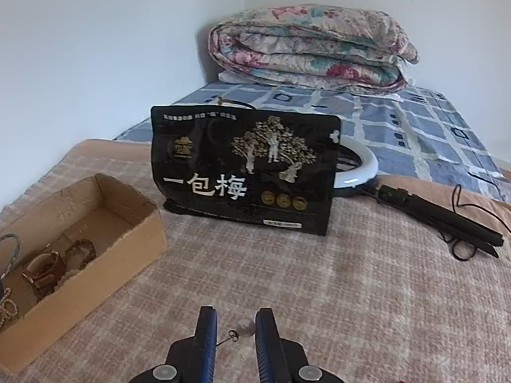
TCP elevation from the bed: 137 millimetres
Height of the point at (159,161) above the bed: 81 millimetres
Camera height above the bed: 249 millimetres
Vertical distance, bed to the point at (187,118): 136 millimetres
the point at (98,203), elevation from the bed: 19 millimetres
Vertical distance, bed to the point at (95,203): 21 millimetres
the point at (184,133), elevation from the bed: 116 millimetres
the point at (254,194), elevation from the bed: 47 millimetres
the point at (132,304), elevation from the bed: 0 millimetres
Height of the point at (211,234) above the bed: 0 millimetres
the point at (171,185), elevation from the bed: 50 millimetres
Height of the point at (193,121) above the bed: 132 millimetres
